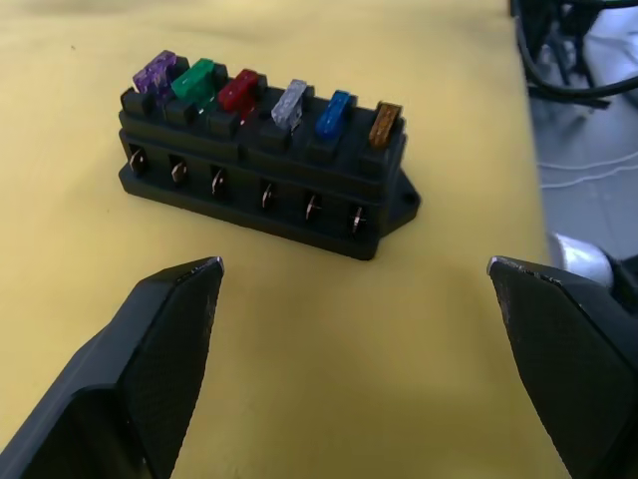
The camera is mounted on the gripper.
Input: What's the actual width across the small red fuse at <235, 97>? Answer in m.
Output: 0.011
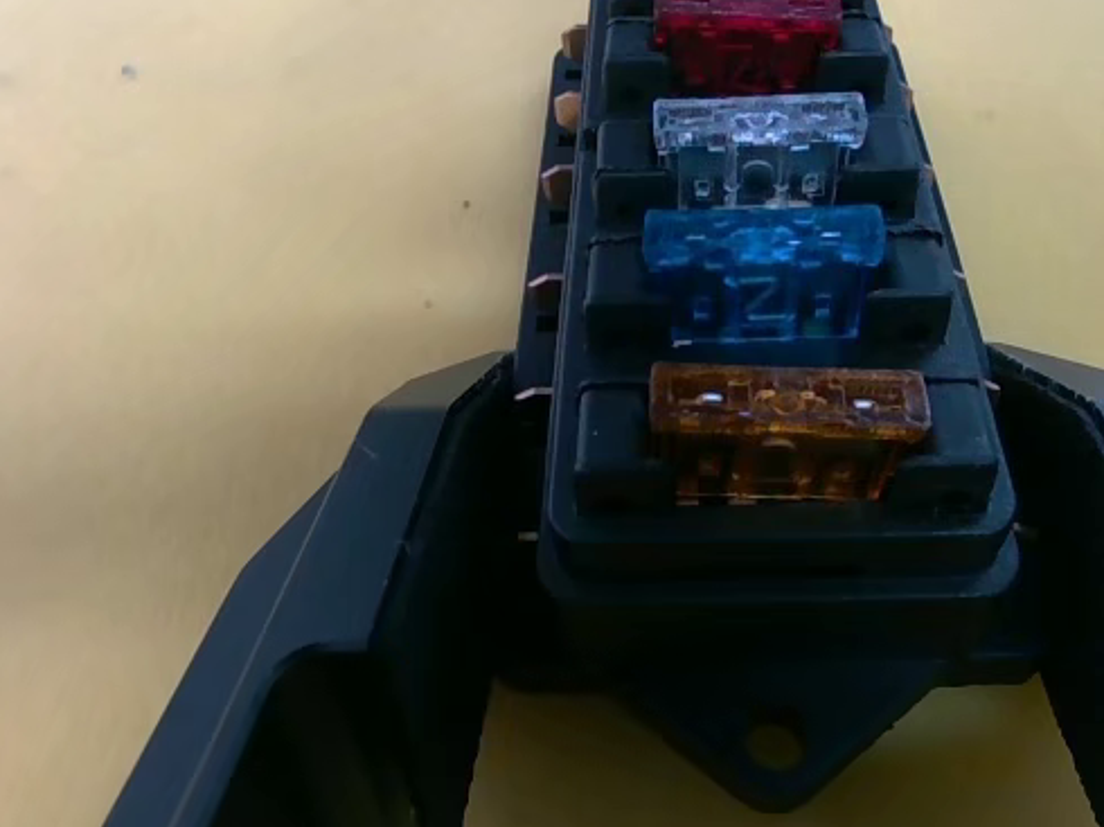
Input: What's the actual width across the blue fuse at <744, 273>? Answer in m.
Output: 0.012
